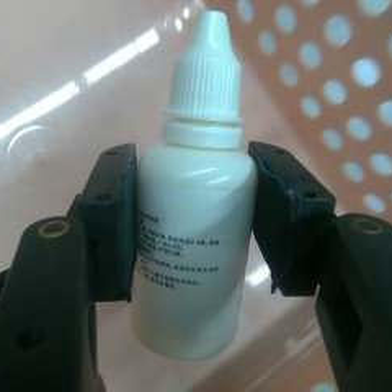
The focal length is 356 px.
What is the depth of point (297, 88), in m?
0.137
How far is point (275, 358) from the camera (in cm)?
15.0
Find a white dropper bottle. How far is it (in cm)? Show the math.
Pixel: (195, 245)
Endpoints: (139, 180), (255, 190)
Apparent span = sqrt((255 - 139)^2 + (190 - 180)^2) = 116 px
Physical span ≈ 3.2 cm
Distance = focal length * physical span / apparent span = 356 * 3.2 / 116 = 9.8 cm
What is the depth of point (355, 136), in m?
0.126
